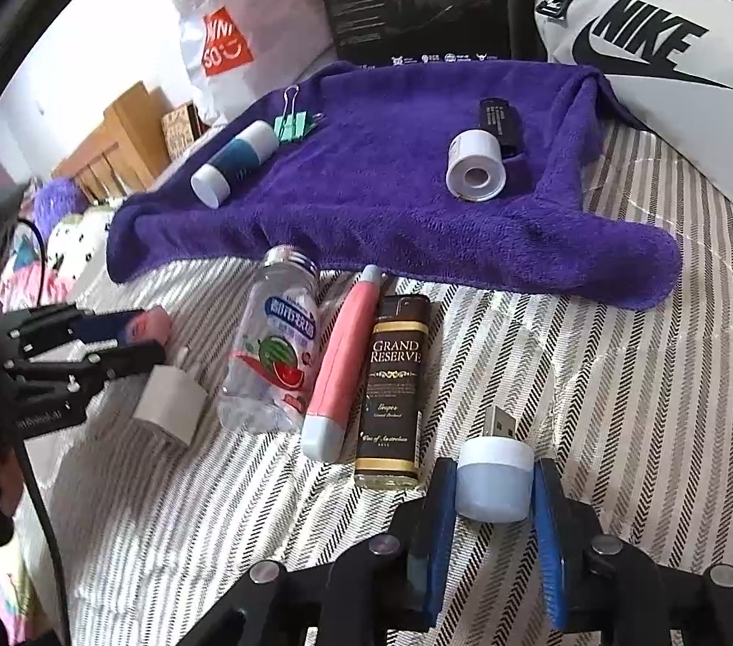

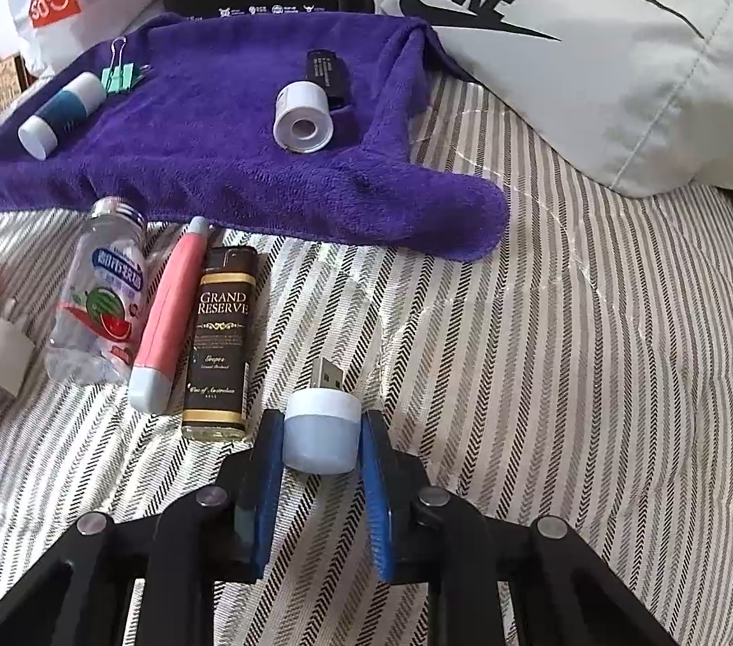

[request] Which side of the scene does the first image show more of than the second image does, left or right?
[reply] left
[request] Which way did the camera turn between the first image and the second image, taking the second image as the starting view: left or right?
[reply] left
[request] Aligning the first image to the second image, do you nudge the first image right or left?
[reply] left
